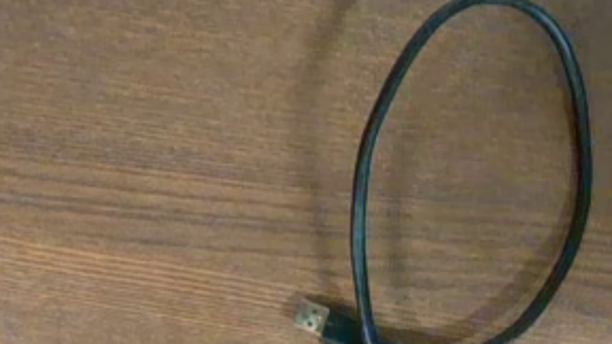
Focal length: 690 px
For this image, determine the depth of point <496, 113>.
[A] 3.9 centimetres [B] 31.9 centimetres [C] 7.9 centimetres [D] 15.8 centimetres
B
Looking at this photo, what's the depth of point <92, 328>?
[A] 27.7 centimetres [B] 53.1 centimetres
A
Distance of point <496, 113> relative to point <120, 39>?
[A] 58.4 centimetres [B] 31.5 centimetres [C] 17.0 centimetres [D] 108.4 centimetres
C
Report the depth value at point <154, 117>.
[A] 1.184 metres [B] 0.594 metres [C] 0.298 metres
C
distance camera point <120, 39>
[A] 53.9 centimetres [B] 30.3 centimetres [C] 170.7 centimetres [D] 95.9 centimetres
B
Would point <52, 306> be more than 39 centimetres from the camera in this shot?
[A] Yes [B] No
B
